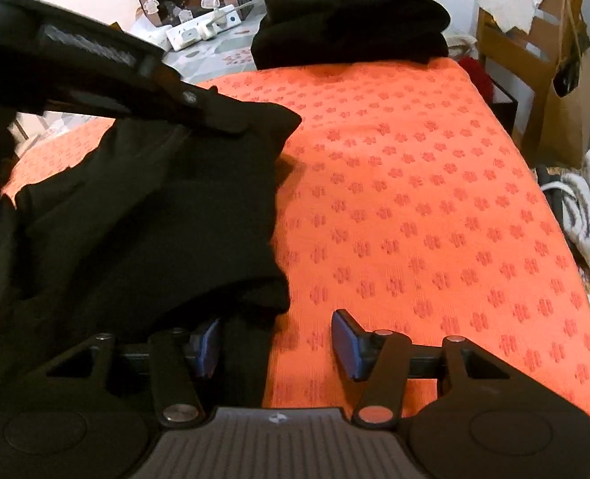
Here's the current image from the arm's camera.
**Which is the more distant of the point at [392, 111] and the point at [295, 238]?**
the point at [392, 111]

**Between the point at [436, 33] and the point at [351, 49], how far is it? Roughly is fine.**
approximately 111 millimeters

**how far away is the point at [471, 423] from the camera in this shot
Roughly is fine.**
approximately 50 millimeters

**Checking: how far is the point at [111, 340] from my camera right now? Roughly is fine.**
approximately 81 millimeters

